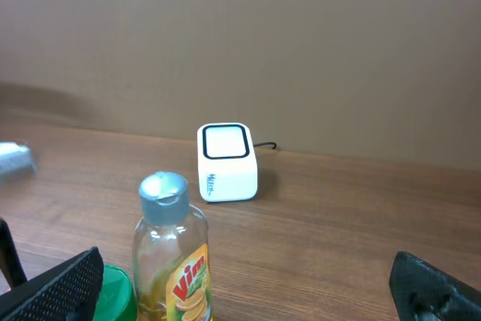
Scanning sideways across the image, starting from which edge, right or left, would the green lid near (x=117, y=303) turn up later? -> Right.
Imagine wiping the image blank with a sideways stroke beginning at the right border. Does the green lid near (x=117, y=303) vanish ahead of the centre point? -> No.
